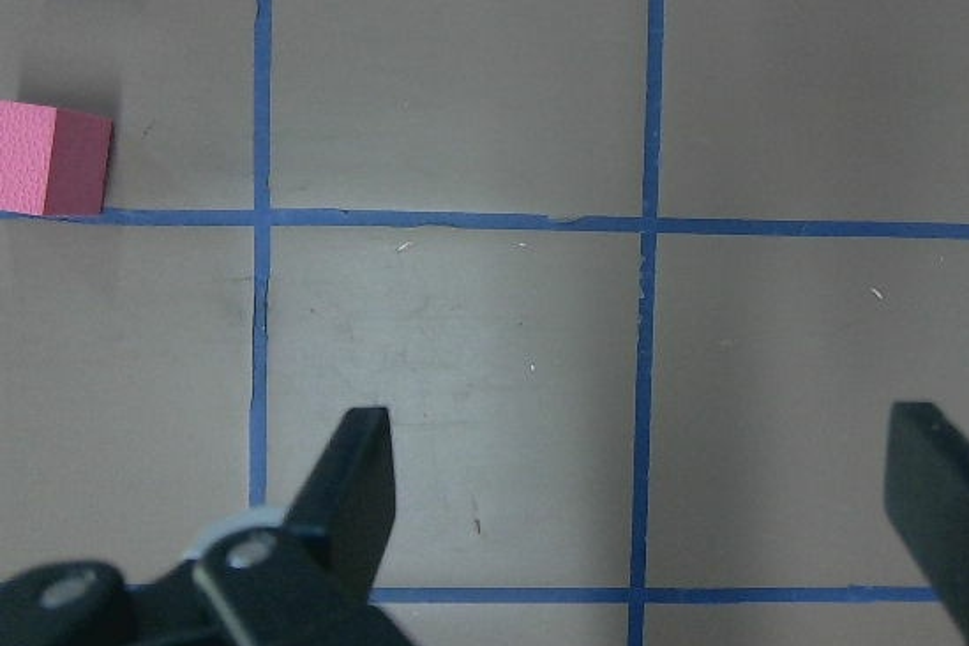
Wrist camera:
1. From the wrist camera, does the pinkish-red block show up left or right of the gripper? Tell me briefly.
Left for the pinkish-red block.
2. How far forward until the jaws are level with the pinkish-red block? Tell me briefly.
0.291 meters forward.
3. Report the pinkish-red block's offset above or below the gripper's aim line in the end effector's frame. Tell me briefly.
Offset is 0.012 meters up.
